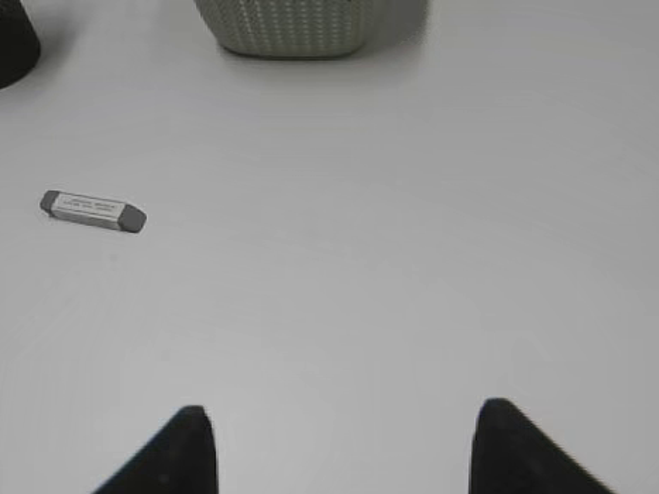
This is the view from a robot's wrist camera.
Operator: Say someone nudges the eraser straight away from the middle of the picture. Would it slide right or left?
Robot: left
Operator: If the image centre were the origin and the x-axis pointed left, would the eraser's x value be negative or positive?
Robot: positive
